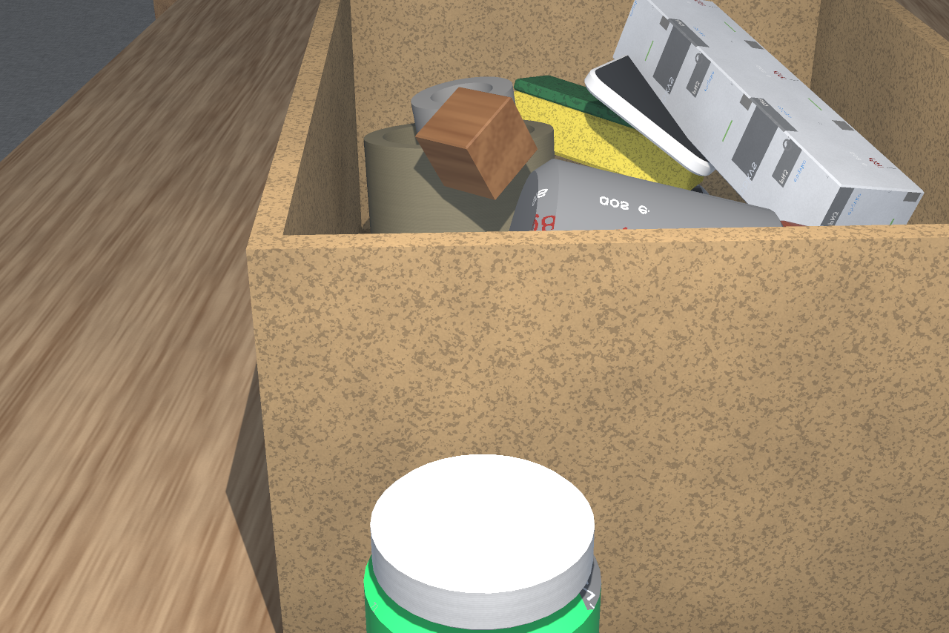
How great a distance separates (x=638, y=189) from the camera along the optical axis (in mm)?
466

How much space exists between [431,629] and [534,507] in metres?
0.04

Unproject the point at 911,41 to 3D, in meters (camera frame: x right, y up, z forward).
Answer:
(0.211, 0.133, 0.614)

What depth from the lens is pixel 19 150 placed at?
956mm

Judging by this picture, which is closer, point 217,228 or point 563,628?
point 563,628

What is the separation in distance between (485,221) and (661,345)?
201 mm

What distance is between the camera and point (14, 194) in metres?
0.88

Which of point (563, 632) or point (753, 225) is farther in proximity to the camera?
point (753, 225)

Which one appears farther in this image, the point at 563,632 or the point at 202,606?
the point at 202,606

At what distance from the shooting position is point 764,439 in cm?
43.4

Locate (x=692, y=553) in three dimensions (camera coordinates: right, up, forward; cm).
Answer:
(7.8, -8.5, 45.6)

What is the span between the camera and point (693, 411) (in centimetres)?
42.8

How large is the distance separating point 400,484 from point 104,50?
10.701 ft

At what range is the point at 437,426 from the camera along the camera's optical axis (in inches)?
16.83

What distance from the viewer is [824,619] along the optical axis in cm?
47.3

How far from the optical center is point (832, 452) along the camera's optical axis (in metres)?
0.44

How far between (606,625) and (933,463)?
0.429ft
